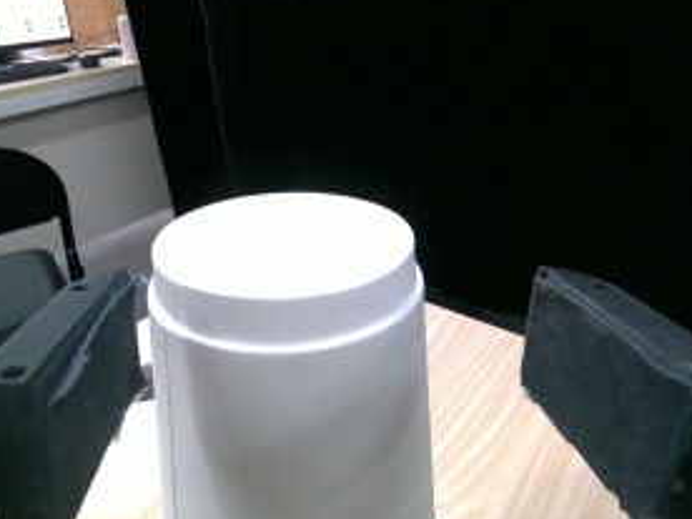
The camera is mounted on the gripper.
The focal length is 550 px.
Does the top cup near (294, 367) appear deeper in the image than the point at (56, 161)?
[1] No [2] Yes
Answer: 1
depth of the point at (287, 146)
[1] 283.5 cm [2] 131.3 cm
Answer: 2
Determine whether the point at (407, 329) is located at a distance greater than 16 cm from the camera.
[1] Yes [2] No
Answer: 2
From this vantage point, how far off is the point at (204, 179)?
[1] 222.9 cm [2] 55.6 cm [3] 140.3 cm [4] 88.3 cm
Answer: 3
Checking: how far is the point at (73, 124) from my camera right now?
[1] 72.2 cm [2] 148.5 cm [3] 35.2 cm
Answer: 2
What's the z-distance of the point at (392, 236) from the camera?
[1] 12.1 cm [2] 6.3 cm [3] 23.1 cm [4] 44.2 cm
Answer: 1
